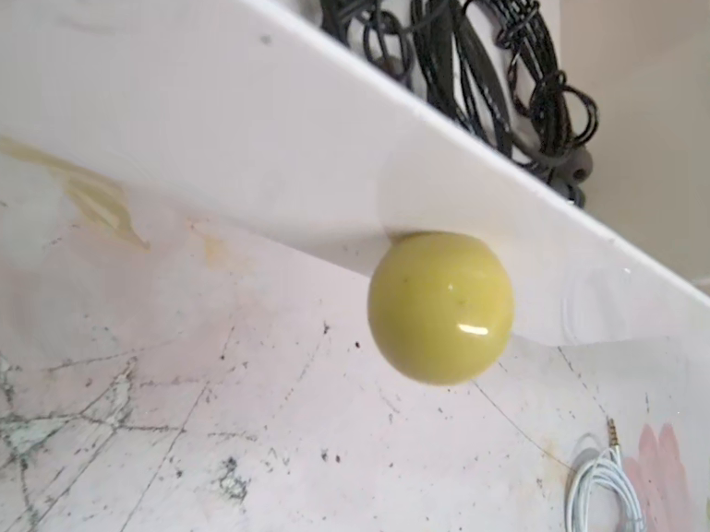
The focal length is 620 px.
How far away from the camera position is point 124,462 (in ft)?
0.582

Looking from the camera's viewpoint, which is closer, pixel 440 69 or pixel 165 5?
pixel 165 5

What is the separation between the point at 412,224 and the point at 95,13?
0.216 feet

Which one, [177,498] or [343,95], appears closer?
[343,95]

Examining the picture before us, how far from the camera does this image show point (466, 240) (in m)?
0.119

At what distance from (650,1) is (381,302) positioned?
163 mm

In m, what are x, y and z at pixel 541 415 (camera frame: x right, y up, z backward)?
(0.098, -0.073, -0.330)

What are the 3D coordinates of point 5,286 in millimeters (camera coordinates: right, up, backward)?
(-92, -5, -164)

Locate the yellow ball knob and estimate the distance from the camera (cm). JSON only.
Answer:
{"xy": [441, 306], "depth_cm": 11.4}

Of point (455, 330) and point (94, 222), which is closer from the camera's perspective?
point (455, 330)

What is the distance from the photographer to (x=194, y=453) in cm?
19.3

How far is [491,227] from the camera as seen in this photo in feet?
0.379

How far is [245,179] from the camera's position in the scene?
0.106m

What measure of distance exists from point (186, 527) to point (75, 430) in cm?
4.4

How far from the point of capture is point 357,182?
10.3 cm

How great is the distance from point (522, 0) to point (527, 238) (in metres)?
0.113

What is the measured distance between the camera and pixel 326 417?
23.1 cm

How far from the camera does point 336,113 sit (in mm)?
84
